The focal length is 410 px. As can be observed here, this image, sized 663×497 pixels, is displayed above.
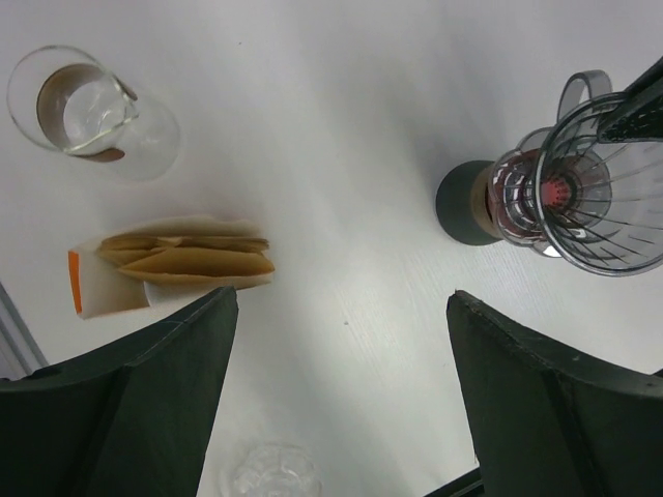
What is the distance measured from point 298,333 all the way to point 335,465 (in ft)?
0.503

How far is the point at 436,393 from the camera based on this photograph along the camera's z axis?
44.7 centimetres

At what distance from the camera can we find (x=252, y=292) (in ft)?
1.396

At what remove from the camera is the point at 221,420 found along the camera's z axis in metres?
0.430

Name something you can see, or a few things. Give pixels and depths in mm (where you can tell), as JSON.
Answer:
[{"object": "filter sleeve", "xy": [186, 259], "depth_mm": 329}, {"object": "small clear glass", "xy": [268, 471]}, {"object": "dripper", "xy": [601, 197], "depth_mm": 278}, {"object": "glass carafe", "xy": [84, 104]}]

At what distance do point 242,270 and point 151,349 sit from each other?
0.283 m

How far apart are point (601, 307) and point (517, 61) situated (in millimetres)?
290

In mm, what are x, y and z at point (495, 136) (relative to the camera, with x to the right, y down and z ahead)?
(172, -122, 435)

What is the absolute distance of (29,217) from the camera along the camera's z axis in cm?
40.5

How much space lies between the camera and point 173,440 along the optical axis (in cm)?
9.7

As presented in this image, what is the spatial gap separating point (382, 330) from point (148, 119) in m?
0.328

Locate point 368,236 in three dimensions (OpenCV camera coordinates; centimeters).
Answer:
(3.3, -1.3, 43.1)

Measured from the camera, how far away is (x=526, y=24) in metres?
0.431

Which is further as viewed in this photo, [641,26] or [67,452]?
[641,26]

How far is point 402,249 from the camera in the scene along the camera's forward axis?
1.426ft

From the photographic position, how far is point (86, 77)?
1.025ft

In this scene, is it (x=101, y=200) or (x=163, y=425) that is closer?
(x=163, y=425)
